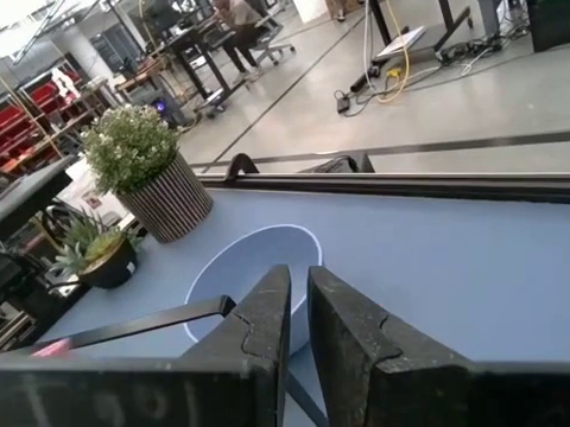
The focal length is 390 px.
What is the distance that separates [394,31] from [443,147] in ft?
6.185

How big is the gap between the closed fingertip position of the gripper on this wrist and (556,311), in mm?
257

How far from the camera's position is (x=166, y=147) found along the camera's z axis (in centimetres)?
61.4

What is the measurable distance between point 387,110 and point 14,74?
14.253 feet

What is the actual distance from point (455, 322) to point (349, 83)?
3.453 meters

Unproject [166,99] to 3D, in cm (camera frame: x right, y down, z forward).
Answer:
(-144.8, -140.3, 463.3)

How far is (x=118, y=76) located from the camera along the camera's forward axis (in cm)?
459.2

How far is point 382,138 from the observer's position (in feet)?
8.170

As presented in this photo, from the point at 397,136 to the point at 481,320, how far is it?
2.253 m

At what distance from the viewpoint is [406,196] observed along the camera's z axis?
46.4cm

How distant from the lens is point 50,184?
1096 millimetres

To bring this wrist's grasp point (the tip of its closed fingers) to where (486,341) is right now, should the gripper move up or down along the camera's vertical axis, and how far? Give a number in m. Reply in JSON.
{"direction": "down", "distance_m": 0.074}

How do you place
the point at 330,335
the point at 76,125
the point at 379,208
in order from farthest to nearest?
the point at 76,125, the point at 379,208, the point at 330,335

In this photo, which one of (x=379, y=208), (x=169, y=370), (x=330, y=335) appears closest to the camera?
(x=169, y=370)

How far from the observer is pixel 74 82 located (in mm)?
4547

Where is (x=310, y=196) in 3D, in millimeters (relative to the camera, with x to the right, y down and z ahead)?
(37, -26, 578)

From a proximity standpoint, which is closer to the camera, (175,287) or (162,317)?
(162,317)

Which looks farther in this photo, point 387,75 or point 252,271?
point 387,75

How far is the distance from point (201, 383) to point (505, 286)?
0.336 m

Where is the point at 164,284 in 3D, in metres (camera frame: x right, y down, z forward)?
(-0.186, 0.109, 0.583)

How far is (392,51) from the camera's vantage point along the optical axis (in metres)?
3.105

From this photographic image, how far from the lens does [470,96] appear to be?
237.0 centimetres

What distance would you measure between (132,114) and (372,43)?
349.1cm

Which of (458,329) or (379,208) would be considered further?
(379,208)

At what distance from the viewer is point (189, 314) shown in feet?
0.588

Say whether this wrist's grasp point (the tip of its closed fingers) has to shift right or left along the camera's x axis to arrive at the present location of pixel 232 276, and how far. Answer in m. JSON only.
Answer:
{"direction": "left", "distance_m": 0.055}

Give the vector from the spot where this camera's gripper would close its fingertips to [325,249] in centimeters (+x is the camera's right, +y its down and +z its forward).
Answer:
(4.4, 2.4, 35.2)
